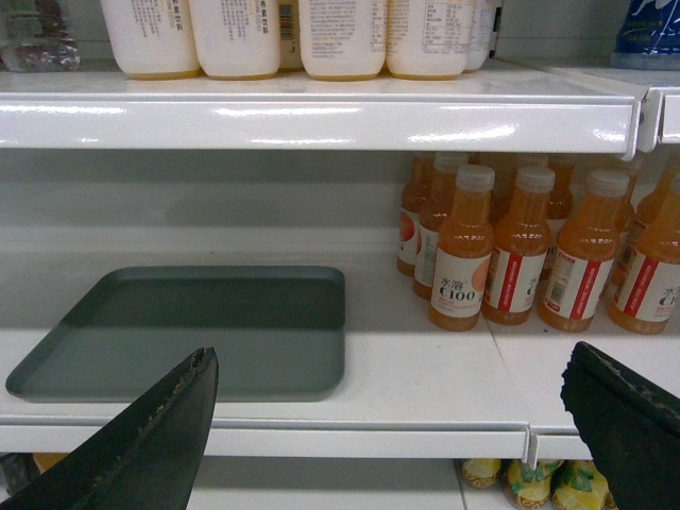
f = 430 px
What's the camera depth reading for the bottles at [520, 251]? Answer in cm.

about 48.5 centimeters

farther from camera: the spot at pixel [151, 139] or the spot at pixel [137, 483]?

the spot at pixel [151, 139]

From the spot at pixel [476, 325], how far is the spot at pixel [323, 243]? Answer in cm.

about 26.5 centimeters

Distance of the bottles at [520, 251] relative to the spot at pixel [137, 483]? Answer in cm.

about 48.0 centimeters

